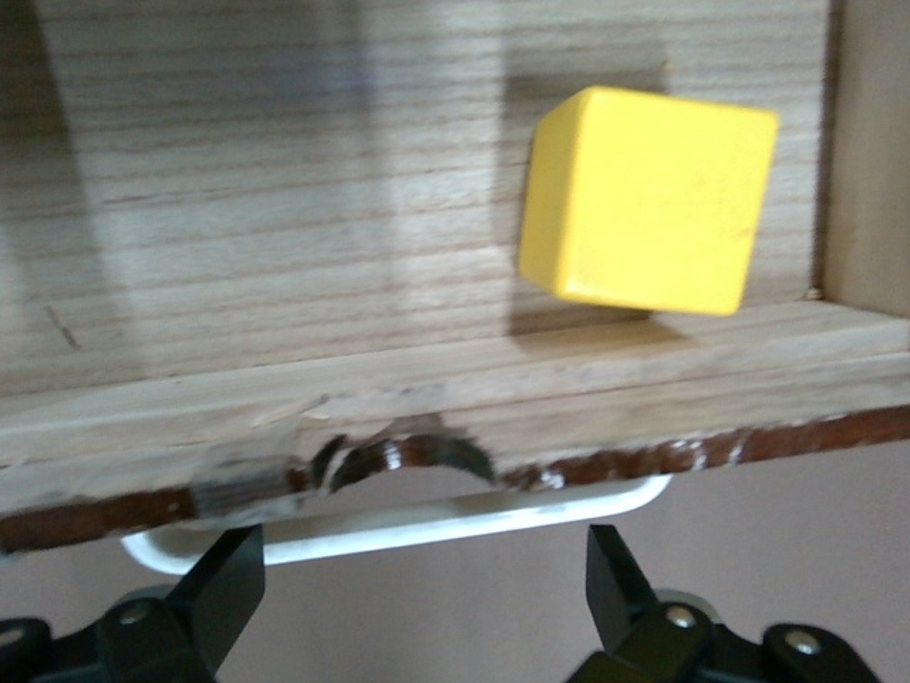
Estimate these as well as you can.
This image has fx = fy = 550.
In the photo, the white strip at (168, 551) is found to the left of the gripper.
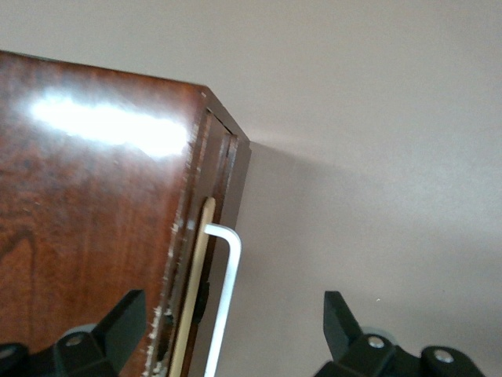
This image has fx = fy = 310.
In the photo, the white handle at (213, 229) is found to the left of the gripper.
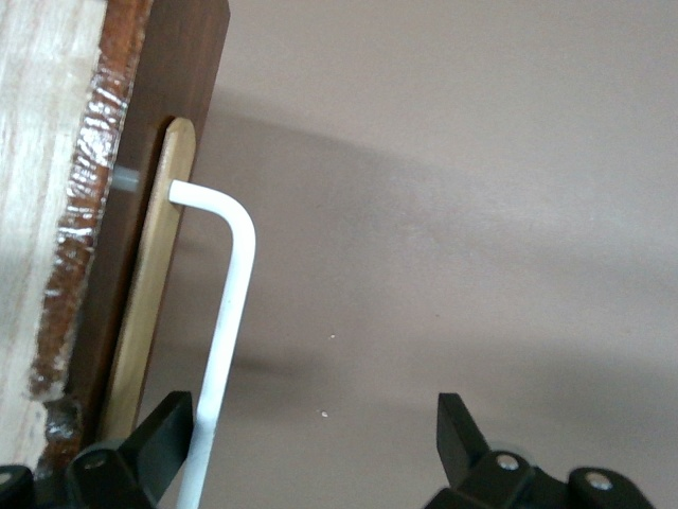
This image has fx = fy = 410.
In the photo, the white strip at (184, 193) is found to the left of the gripper.
